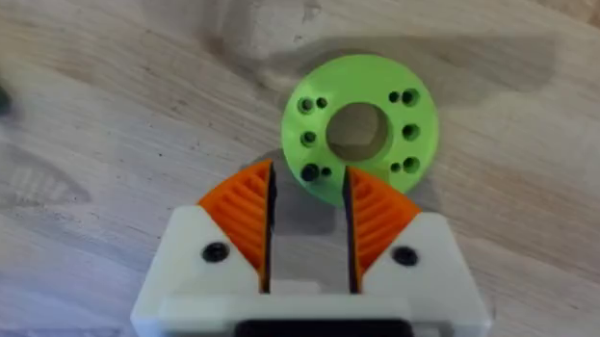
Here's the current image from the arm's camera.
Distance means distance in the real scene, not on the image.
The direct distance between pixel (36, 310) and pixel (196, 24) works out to 9.4 inches.
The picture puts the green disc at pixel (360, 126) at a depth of 8.7 inches.
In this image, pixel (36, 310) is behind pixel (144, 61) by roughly 1.5 inches.
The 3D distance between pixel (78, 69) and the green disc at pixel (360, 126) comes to 7.3 inches.
